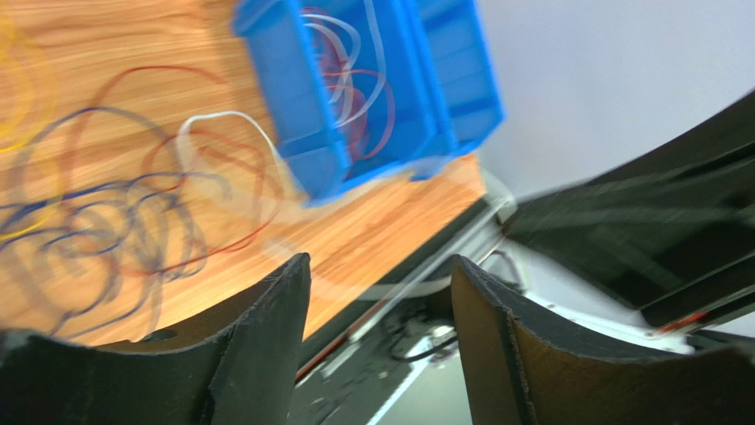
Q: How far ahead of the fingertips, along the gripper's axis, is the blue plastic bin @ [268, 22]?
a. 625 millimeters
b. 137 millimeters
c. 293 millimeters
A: c
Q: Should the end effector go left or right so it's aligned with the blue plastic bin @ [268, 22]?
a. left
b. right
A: a
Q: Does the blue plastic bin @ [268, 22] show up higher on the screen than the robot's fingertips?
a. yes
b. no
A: a
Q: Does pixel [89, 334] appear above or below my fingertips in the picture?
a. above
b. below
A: b
